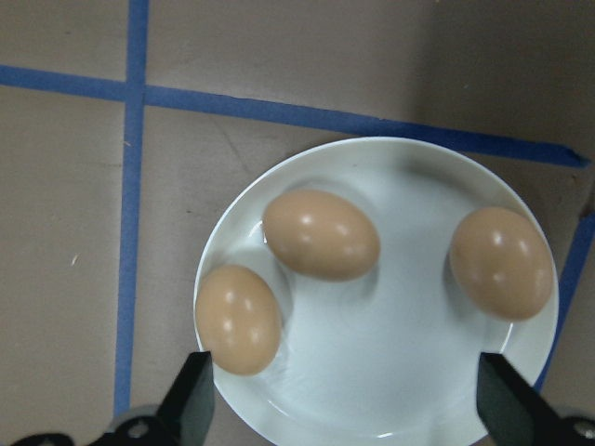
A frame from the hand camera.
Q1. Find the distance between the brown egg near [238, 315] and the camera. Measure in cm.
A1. 20.2 cm

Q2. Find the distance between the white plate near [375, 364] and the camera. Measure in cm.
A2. 24.0 cm

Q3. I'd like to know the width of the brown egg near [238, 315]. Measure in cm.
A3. 4.0 cm

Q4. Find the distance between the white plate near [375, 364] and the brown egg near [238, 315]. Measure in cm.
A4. 8.8 cm

